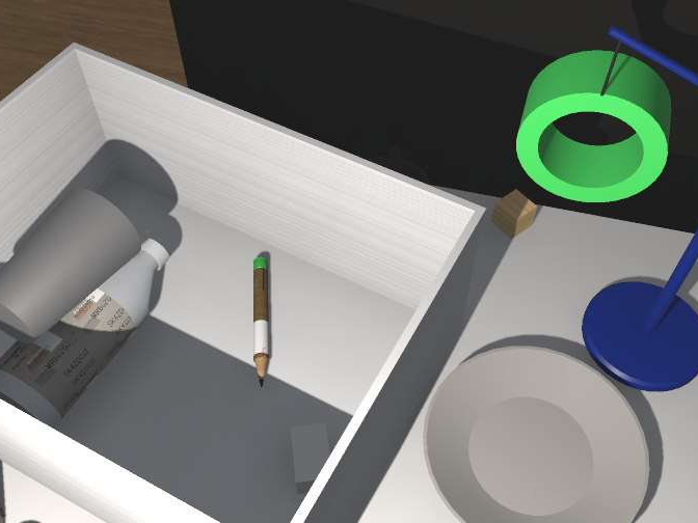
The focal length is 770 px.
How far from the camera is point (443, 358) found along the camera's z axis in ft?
2.303

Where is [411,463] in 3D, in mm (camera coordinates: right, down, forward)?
(52, 169, 644)

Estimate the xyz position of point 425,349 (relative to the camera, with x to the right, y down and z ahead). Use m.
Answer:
(0.059, 0.067, 0.592)

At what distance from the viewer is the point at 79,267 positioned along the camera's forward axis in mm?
610

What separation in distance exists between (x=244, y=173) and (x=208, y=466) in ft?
0.844

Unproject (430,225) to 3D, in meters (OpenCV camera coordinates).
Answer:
(0.066, -0.029, 0.627)

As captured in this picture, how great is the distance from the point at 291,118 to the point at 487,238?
0.622m

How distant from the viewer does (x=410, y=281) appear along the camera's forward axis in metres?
0.700

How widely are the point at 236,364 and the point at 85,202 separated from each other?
0.623 ft

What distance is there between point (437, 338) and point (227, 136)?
25.2cm

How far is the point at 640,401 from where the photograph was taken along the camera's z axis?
26.64 inches

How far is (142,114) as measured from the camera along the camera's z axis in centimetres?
72.1

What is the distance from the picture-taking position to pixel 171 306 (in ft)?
2.409

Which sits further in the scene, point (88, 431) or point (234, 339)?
point (234, 339)

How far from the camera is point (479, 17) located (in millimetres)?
1069

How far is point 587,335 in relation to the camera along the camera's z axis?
0.703m

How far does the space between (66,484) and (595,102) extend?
464 millimetres

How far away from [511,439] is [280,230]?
289 mm

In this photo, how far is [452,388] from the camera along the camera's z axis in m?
0.662
